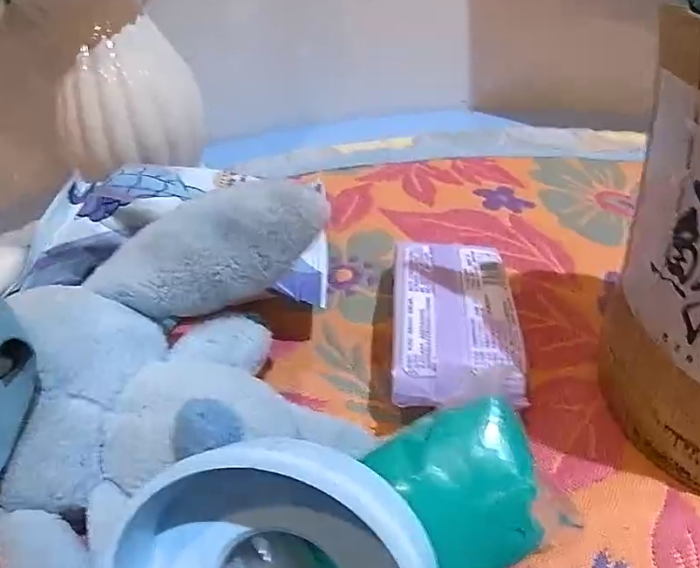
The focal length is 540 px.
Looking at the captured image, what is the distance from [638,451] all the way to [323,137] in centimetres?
31.1

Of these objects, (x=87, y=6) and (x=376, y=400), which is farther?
(x=87, y=6)

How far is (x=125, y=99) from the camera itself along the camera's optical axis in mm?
275

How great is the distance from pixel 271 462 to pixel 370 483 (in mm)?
18

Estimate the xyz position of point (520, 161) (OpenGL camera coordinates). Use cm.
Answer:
(10.1, 7.8, -30.7)

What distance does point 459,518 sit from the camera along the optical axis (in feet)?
0.32

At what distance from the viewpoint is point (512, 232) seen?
24.5 cm

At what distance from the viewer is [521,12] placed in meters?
0.38

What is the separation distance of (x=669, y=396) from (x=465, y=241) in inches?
4.96

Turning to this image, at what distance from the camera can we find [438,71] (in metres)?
0.41

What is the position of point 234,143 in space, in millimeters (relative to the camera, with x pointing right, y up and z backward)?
(-85, 112, -402)

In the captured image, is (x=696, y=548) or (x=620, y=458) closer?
(x=696, y=548)

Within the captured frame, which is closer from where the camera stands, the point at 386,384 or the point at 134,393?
the point at 134,393

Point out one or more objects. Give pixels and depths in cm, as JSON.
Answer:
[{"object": "purple pack", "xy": [458, 321], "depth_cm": 16.5}, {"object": "white vase", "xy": [126, 95], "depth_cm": 27.5}, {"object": "green soft pack", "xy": [461, 486], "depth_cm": 10.0}, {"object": "blue plush rabbit", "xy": [121, 366], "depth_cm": 13.3}]

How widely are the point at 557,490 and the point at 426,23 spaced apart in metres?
0.36

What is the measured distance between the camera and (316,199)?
139 mm

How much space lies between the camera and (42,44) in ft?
1.12

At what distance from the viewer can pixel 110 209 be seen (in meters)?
0.19
